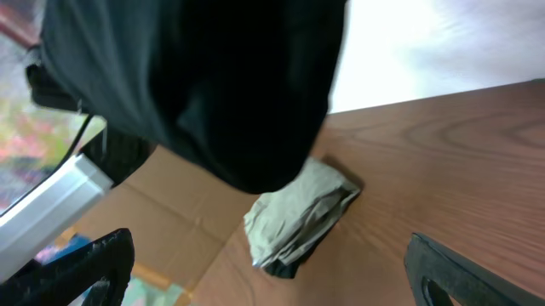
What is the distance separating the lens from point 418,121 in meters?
0.58

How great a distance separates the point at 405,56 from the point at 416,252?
0.57 m

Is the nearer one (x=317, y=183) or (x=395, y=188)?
(x=395, y=188)

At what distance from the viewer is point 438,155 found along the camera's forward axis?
0.48 metres

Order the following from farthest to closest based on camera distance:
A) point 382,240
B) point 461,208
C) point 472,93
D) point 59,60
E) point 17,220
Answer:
point 472,93 > point 382,240 > point 461,208 > point 17,220 > point 59,60

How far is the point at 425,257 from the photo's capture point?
3.32 inches

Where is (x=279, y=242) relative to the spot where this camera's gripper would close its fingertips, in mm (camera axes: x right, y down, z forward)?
(21, 155, 479)

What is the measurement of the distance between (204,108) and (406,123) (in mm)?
608

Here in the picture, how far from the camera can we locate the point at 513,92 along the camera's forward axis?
0.44 meters

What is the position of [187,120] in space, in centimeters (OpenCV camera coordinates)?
(-3.0, -1.1, 9.9)

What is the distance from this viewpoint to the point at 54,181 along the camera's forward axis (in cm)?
31.0

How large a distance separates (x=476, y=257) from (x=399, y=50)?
0.40 meters

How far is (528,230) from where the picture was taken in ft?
1.01

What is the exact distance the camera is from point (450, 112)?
1.715ft

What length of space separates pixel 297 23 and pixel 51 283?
3.98 inches

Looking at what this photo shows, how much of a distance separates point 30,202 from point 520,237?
1.806 feet

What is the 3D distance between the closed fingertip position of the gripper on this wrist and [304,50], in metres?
0.07

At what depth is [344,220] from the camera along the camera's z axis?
0.57 metres

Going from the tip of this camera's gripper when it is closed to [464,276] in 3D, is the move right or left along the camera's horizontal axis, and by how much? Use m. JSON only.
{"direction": "right", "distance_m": 0.049}

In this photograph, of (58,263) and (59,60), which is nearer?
(58,263)

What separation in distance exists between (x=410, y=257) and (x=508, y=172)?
1.257 ft

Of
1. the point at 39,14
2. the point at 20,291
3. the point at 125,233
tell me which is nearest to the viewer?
the point at 20,291

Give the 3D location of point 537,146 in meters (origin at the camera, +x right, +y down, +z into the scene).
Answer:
(0.348, -0.006, 0.356)

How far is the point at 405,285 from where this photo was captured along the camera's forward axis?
38.0 cm

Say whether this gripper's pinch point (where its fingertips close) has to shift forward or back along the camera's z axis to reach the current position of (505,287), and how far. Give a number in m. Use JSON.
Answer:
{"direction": "back", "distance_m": 0.034}

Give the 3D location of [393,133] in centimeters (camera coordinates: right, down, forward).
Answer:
(28.0, -4.0, 62.2)
